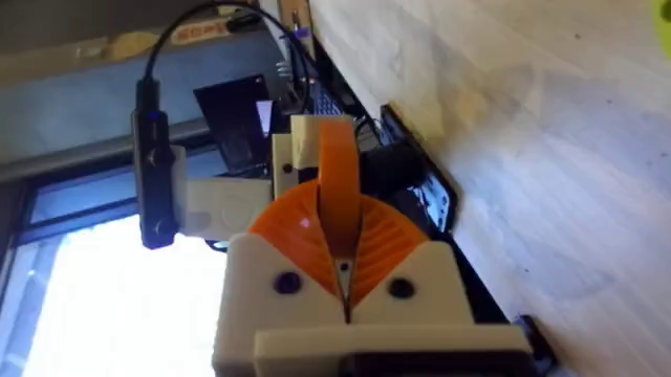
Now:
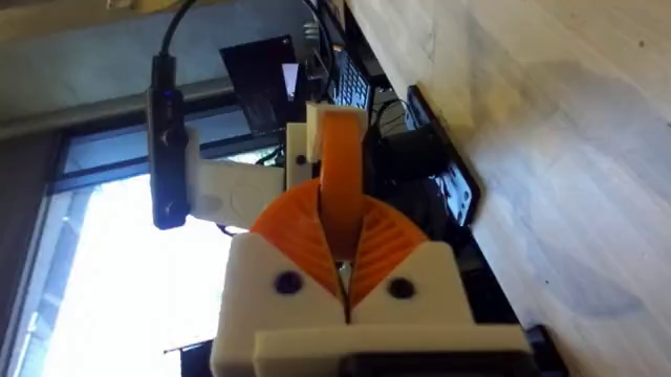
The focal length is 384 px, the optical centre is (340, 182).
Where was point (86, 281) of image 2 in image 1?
[55, 338]
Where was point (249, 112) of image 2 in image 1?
[224, 150]
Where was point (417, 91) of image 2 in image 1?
[390, 110]
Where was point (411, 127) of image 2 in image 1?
[387, 143]
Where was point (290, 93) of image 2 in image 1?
[265, 130]
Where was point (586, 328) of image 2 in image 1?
[567, 310]
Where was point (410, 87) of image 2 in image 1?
[383, 107]
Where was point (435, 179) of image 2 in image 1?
[414, 190]
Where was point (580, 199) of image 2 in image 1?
[547, 186]
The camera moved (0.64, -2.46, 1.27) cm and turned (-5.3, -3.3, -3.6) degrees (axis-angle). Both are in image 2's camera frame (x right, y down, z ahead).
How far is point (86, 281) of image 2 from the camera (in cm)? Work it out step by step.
In image 1: (55, 338)
Lens distortion: small
Corrected for the turn = (55, 338) rotated by (5.3, 3.3, 3.6) degrees = (88, 277)
Disparity in y = 277 - 281 = -4 px, too small to triangulate
Depth by eye: about 253.2 cm
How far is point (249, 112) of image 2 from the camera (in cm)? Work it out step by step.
In image 1: (224, 150)
Lens distortion: small
Corrected for the turn = (224, 150) rotated by (5.3, 3.3, 3.6) degrees = (250, 108)
Disparity in y = 108 - 112 = -4 px, too small to triangulate
Depth by eye: about 193.8 cm
